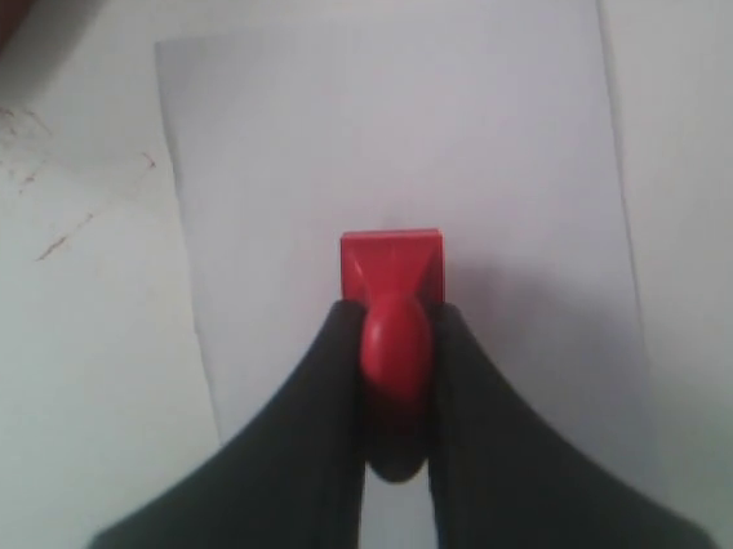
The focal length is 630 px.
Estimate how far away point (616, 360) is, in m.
0.159
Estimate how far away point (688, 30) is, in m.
0.159
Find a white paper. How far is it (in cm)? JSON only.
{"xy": [408, 135], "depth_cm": 16.0}
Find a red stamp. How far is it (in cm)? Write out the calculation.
Position in the image: (391, 268)
Edges: (390, 231), (403, 481)
Apparent size = sqrt((403 - 390)^2 + (481 - 231)^2) = 250 px
Real size: about 4.4 cm
Distance from the camera = focal length * real size / apparent size = 630 * 4.4 / 250 = 11.1 cm
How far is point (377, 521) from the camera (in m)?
0.159
